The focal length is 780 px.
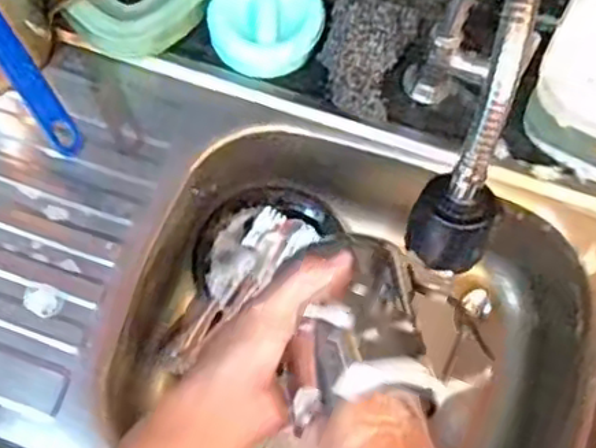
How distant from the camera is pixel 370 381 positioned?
17.46 inches

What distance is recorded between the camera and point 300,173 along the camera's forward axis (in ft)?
2.594

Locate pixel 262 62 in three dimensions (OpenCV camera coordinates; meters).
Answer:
(-0.034, -0.143, 0.711)

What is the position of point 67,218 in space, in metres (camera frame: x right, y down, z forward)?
(-0.203, -0.005, 0.673)

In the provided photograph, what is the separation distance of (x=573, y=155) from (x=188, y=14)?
0.367 meters

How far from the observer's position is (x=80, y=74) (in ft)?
2.396

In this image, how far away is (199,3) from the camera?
2.392 feet

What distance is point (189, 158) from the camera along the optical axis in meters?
0.700

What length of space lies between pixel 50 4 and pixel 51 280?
9.84 inches

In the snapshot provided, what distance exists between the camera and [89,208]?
678mm

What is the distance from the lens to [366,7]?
2.405 ft

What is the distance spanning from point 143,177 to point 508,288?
14.08 inches

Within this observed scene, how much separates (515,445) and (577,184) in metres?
0.234

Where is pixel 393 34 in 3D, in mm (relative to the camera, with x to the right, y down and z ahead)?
(81, -163, 709)

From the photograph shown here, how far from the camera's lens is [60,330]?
0.630 m

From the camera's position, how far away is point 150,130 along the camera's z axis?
717mm

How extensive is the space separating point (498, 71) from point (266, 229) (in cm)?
41.2
